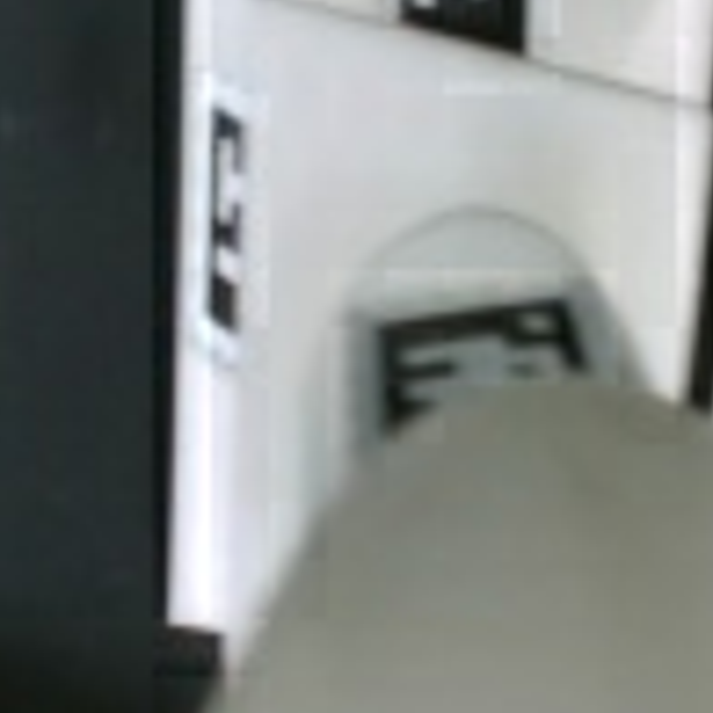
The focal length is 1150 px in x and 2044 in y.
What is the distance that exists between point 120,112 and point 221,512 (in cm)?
4.1

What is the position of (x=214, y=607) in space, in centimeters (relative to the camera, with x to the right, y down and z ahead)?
(-2.5, 2.5, 20.7)

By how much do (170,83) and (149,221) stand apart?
14 millimetres

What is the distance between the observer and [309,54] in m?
0.139

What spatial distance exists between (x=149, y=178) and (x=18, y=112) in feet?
0.070

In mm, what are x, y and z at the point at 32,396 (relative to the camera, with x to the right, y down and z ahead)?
(-56, 4, 210)

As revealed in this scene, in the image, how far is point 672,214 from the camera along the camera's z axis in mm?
141

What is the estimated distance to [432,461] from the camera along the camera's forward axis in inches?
3.37

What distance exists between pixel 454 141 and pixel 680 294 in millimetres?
31

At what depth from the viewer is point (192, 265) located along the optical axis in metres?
0.198

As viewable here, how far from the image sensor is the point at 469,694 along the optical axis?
78 mm

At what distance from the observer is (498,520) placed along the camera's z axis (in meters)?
0.083

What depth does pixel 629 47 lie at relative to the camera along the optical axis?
0.179 metres

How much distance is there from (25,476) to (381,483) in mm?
141

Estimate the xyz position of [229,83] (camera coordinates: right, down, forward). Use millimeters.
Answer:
(-20, -24, 187)

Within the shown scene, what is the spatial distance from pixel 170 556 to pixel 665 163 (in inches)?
4.29

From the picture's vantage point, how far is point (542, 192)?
5.51 inches

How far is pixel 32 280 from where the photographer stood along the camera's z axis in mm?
207
